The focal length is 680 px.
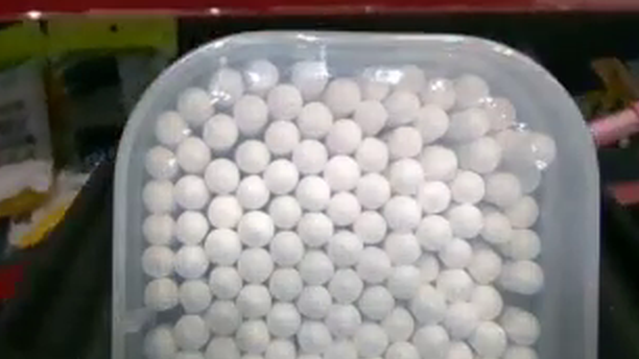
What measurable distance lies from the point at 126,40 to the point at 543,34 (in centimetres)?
70.1

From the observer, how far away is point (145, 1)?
1.481 feet

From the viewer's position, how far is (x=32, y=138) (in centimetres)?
71.7

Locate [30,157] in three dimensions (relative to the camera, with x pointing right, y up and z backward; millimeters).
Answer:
(-303, 22, -705)

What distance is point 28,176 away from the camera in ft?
2.31

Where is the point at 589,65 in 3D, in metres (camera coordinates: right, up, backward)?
(0.449, 0.190, -1.183)

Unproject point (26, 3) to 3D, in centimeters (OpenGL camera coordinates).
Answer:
(-18.2, 10.9, -41.7)

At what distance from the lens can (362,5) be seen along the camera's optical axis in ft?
1.73

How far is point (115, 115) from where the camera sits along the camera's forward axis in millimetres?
739

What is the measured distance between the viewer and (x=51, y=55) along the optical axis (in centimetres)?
76.9

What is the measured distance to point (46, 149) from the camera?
28.17 inches

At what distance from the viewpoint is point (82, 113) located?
0.73m

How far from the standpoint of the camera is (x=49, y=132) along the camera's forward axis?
72.8 centimetres
